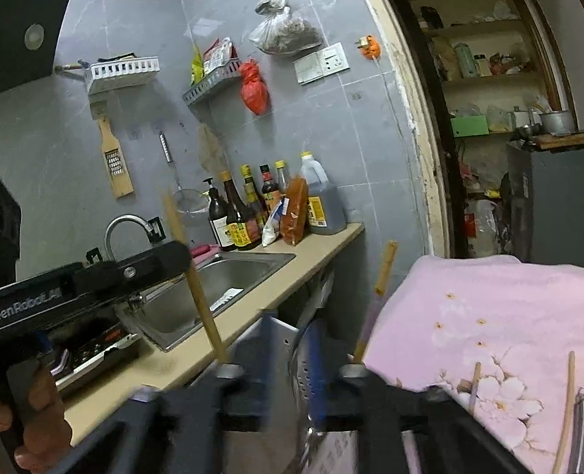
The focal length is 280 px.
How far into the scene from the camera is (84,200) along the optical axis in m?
0.682

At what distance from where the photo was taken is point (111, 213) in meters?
0.754

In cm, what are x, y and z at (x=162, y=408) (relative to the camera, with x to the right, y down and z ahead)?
(-3.8, 5.1, 6.5)

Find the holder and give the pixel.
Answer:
[284, 371]

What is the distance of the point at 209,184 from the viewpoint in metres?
0.925

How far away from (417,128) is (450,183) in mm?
841

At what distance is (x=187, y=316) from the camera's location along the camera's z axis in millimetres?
822

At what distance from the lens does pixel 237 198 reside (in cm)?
88.9

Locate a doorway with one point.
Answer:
[510, 122]

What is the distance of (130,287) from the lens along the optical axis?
4.75 inches

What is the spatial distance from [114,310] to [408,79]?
3.015 feet

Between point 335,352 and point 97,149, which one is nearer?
point 335,352

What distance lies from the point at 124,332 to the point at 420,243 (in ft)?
2.563

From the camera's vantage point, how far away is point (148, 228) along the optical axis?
650mm

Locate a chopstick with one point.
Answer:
(566,416)

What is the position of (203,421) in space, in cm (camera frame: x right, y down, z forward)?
(-2.3, 4.8, 5.8)

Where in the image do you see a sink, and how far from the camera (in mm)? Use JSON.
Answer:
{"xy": [212, 290], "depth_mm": 894}

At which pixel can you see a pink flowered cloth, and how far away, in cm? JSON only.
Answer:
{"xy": [510, 304], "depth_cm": 30.7}

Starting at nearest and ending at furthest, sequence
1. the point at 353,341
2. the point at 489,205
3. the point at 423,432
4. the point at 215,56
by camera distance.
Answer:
the point at 423,432
the point at 215,56
the point at 353,341
the point at 489,205

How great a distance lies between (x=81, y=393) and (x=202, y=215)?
0.742m

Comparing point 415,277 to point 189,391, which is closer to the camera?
point 189,391

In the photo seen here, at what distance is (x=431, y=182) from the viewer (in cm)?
67.5
